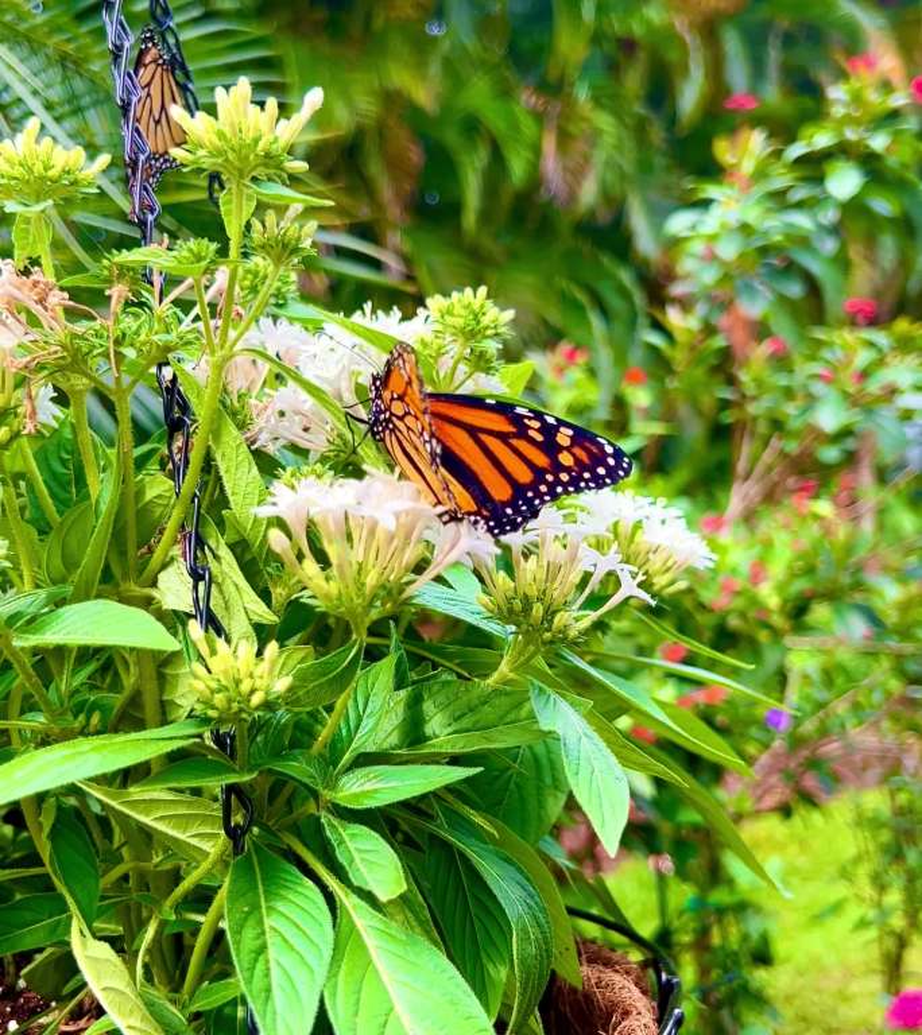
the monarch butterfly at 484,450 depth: 44 centimetres
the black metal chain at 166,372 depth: 46 centimetres
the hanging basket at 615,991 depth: 54 centimetres
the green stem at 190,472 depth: 42 centimetres
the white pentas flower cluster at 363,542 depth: 41 centimetres
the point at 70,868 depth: 44 centimetres
